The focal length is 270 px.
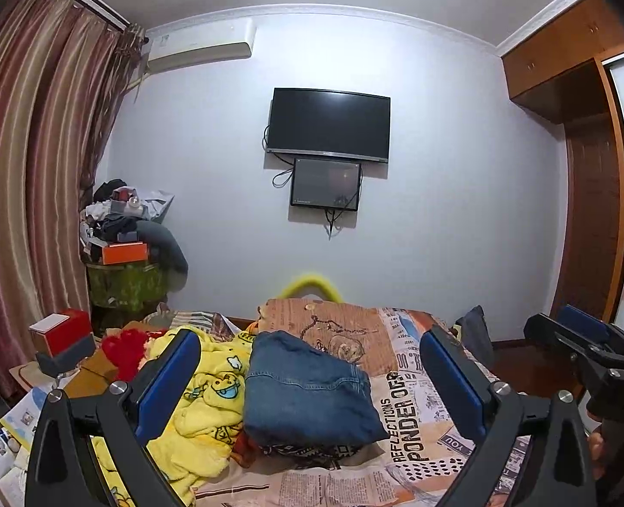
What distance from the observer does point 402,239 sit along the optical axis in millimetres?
1591

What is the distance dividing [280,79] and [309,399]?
173.8cm

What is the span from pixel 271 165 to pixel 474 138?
4.634 feet

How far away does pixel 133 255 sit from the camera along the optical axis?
1.19 m

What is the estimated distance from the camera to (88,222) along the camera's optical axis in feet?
4.16

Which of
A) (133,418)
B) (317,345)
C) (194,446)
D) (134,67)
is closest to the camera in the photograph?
(133,418)

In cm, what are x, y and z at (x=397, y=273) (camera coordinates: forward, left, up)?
(162.8, -54.7, -12.9)

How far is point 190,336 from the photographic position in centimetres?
10.0

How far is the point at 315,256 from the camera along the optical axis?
1.62m

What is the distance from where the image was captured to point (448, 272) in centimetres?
161.9

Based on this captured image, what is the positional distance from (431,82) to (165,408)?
2.02 metres

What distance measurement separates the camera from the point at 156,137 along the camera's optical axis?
1514 mm

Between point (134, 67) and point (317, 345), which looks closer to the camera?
point (317, 345)

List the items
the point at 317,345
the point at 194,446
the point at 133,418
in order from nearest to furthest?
the point at 133,418, the point at 194,446, the point at 317,345

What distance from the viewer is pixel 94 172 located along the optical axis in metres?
1.38

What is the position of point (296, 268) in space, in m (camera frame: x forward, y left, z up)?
(1.634, 0.099, -0.091)

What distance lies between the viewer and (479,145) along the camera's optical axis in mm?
1467

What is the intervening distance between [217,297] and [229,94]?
1.37m

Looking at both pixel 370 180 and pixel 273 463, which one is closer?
pixel 273 463

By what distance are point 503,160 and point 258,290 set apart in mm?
1996

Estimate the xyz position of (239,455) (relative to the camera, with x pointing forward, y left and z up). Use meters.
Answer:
(0.377, 0.137, -0.384)

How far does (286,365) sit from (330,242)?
1172 millimetres

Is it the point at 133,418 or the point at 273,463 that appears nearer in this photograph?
the point at 133,418
